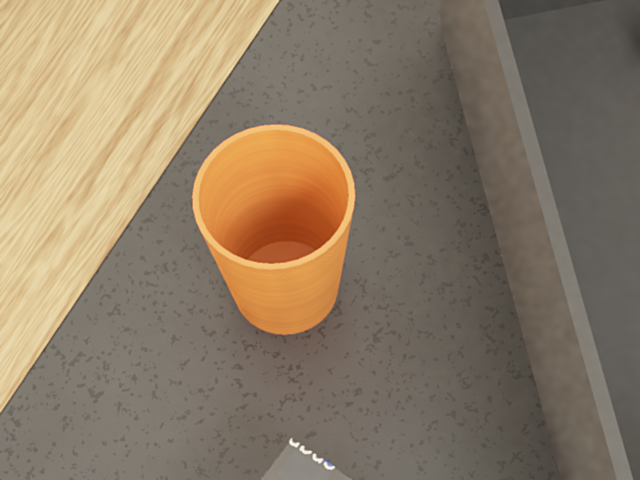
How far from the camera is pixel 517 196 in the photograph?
3.652ft

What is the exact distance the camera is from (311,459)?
1.100m

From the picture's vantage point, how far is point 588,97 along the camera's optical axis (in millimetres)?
1258

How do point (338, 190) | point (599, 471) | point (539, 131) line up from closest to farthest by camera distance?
point (599, 471) → point (338, 190) → point (539, 131)

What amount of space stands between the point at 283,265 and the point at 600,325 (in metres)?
0.199

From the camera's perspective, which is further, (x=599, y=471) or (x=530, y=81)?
(x=530, y=81)

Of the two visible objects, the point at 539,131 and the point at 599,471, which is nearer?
the point at 599,471

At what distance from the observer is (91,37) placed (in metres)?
2.384

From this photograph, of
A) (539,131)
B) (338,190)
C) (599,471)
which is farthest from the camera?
(539,131)

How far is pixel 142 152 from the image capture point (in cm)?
231.8

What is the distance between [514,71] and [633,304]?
0.188 meters

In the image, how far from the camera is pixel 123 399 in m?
1.192

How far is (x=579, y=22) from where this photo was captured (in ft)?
4.202

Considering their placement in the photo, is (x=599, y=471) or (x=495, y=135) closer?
(x=599, y=471)

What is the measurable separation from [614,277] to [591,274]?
0.042 ft

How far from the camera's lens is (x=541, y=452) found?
116.8cm

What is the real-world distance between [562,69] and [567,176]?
70 mm

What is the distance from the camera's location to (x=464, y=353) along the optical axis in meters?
1.195

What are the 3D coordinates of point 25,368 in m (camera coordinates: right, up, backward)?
(-0.298, -0.130, -2.215)

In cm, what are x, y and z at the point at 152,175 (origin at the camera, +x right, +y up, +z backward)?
(-17.7, 6.8, -230.6)

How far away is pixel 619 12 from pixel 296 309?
11.00 inches

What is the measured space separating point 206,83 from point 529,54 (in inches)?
43.64

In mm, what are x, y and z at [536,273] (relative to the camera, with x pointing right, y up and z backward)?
(109, -17, -1101)
